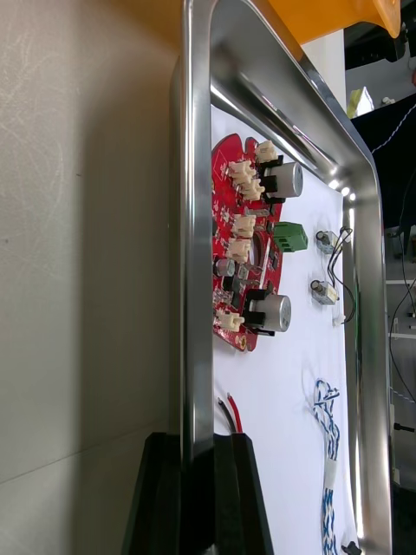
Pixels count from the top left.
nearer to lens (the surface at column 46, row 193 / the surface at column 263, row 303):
The surface at column 46, row 193
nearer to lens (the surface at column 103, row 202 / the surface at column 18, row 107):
The surface at column 18, row 107
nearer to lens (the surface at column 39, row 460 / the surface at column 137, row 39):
The surface at column 39, row 460
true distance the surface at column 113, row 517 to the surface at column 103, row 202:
0.11 m
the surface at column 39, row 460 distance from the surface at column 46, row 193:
0.08 m
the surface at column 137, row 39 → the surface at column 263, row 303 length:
0.12 m
